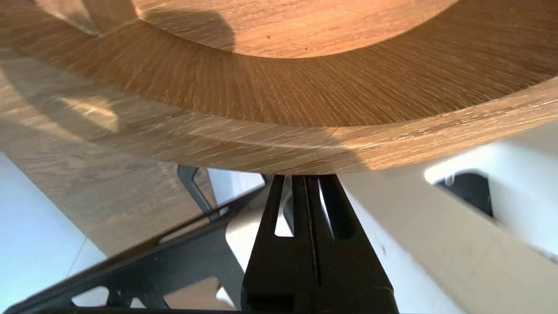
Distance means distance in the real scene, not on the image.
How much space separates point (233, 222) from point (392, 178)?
13.0 centimetres

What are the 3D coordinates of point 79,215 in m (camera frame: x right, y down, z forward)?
(-0.570, 0.156, 0.803)

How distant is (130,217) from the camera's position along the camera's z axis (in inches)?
33.23

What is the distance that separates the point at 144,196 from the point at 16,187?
0.930 ft

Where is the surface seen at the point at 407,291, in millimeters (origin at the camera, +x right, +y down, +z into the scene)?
(77, 78, 168)

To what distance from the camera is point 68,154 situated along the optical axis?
0.705m

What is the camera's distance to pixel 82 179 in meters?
0.749

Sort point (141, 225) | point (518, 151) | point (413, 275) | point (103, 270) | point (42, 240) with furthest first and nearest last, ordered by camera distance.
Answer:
point (141, 225)
point (42, 240)
point (103, 270)
point (518, 151)
point (413, 275)

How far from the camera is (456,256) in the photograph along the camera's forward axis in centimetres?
12.8

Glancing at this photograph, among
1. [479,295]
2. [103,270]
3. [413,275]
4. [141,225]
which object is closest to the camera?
[479,295]

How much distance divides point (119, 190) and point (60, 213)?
0.560 ft

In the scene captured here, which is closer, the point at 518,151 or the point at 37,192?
the point at 518,151

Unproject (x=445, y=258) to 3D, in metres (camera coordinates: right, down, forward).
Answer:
(0.076, 0.045, 0.129)

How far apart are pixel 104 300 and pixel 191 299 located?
0.243ft

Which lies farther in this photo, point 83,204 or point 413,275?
point 83,204

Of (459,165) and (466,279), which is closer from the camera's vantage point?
(466,279)

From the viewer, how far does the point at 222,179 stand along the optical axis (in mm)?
507

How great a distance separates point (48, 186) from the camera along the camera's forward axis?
74.1 centimetres

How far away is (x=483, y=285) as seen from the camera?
112mm

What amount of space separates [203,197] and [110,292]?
319mm

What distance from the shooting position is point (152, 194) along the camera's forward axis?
32.03 inches

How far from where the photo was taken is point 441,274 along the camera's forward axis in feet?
0.404

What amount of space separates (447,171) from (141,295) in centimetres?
27.5
